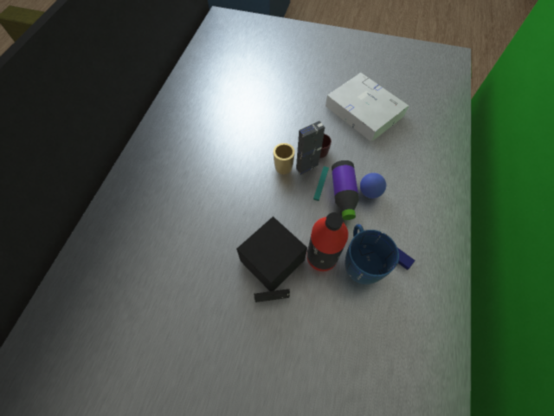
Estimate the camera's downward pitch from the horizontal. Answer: 62°.
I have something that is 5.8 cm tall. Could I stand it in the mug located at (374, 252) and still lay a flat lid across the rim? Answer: Yep.
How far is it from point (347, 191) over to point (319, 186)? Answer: 8.4 cm.
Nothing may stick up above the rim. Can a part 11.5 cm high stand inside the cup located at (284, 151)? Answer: Nope.
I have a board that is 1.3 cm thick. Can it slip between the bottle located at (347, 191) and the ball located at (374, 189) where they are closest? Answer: Nope.
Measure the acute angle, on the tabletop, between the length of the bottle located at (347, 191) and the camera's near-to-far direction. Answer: 0°.
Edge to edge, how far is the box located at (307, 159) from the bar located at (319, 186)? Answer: 1.4 cm.
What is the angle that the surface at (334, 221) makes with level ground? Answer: 0°.
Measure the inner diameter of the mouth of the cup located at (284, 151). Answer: 4.3 cm.
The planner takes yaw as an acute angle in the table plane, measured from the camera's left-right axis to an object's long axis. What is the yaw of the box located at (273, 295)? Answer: 8°.
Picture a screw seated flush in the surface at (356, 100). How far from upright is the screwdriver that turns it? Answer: 0°.
